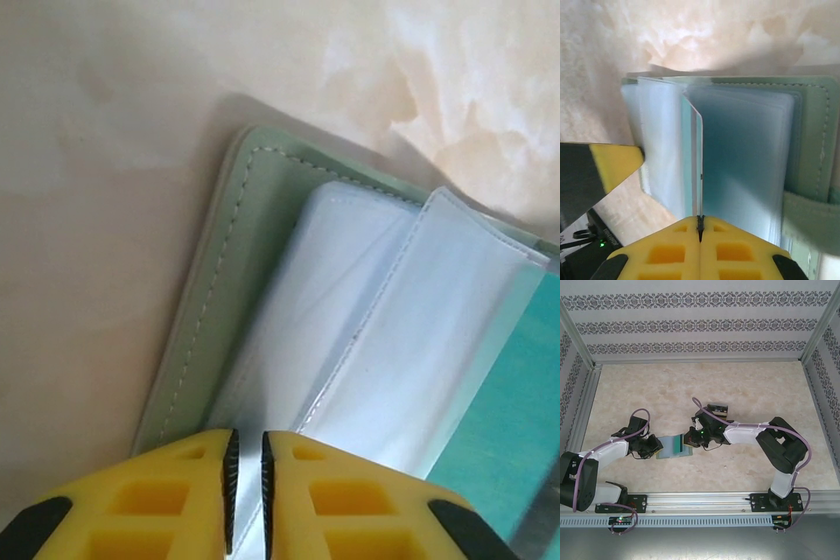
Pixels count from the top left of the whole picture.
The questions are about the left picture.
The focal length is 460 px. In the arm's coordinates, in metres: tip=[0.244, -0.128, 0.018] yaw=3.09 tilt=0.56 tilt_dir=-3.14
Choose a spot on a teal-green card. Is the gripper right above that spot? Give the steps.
Teal-green card: pixel (545, 398)
Going straight down, the gripper lands at: (247, 449)
Offset right in the picture ≈ 0.089 m
Offset up in the picture ≈ -0.013 m (as if seen from straight overhead; perspective puts the point's pixel above the landing spot)
Picture right, in the arm's axes = (cos(yaw), sin(yaw)) = (cos(3.09), sin(3.09)) = (-0.999, 0.052)
Picture up, in the arm's axes = (-sin(yaw), cos(yaw)) = (-0.052, -0.999)
Move = offset right × picture right + offset up × picture up = 0.089 × (-0.999, 0.052) + (-0.013) × (-0.052, -0.999) = (-0.088, 0.018) m
Goal = tip + move = (0.244, -0.128) + (-0.088, 0.018) = (0.156, -0.110) m
Distance to move = √((-0.088)² + 0.018²) = 0.090 m
Lined up (within 0.02 m)? 0.090 ≥ 0.02, so no
